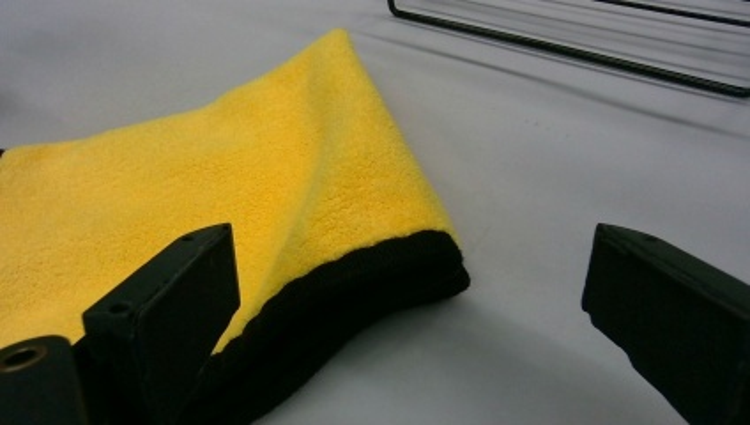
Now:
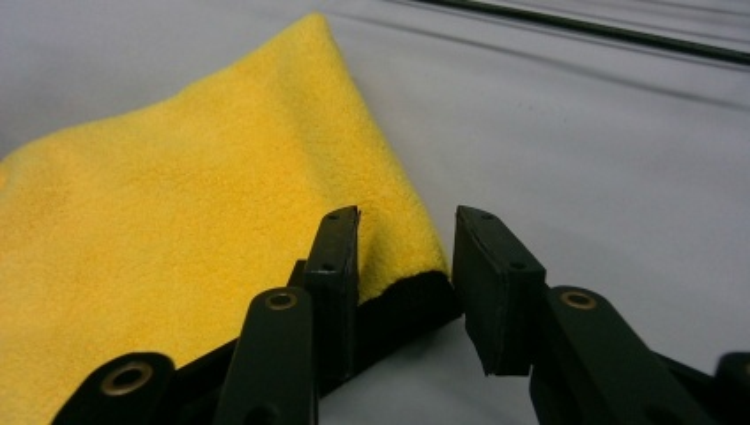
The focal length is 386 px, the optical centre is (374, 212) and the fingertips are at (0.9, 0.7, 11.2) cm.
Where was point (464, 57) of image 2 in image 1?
[478, 77]
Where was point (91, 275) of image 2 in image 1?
[136, 253]
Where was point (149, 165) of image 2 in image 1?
[194, 161]
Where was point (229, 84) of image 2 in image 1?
[263, 91]
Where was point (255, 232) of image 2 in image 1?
[285, 218]
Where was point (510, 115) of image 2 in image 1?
[518, 129]
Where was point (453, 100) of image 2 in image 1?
[468, 113]
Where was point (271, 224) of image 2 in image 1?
[300, 210]
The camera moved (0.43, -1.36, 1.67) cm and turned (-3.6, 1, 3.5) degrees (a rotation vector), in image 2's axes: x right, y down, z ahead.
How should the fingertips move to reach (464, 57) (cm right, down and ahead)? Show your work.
Match in image 1: (478, 77)
Lens distortion: small
Corrected for the turn = (478, 77) rotated by (3.6, -1, -3.5) degrees = (464, 44)
Disparity in y = 44 − 57 = -13 px
Pixels from centre = 44 − 212 = -168 px
Depth = (focal length × move down − pixels from centre × move ahead) / disparity = (386 × (-1.36) − (-168) × 1.67) / (-13) = (-524.96 − (-280.56)) / (-13) = -244.4 / (-13) = 18.8 cm
Right of the camera = (x − centre x) × depth / focal length = (464 − 374) × 18.8 / 386 = 4.4 cm
Down from the camera = (y − centre y) × depth / focal length = (57 − 212) × 18.8 / 386 = -7.5 cm
From the fingertips = (right, down, depth) − fingertips = (4.4, -7.5, 18.8) − (0.9, 0.7, 11.2) = (3.5, -8.2, 7.6) cm
Between the fingers? no
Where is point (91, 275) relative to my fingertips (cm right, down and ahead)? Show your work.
Match in image 1: (136, 253)
Lens distortion: small
Corrected for the turn = (136, 253) rotated by (3.6, -1, -3.5) degrees = (130, 244)
Disparity in x = 130 − 91 = 39 px
Pixels from centre = 130 − 374 = -244 px
Depth = (focal length × move right − pixels from centre × move ahead) / disparity = (386 × 0.43 − (-244) × 1.67) / 39 = (165.98 − (-407.48)) / 39 = 573.46 / 39 = 14.7 cm
Right of the camera = (x − centre x) × depth / focal length = (91 − 374) × 14.7 / 386 = -10.8 cm
Down from the camera = (y − centre y) × depth / focal length = (275 − 212) × 14.7 / 386 = 2.4 cm
From the fingertips = (right, down, depth) − fingertips = (-10.8, 2.4, 14.7) − (0.9, 0.7, 11.2) = (-11.7, 1.7, 3.5) cm
Between the fingers? no
